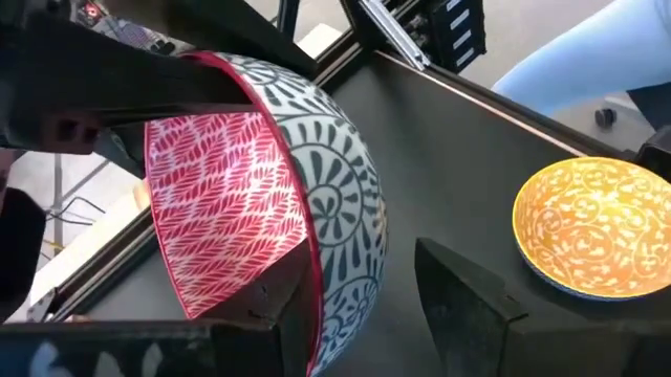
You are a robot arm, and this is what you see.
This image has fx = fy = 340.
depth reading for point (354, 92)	55 cm.
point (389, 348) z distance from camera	34 cm.
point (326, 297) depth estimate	8 cm.
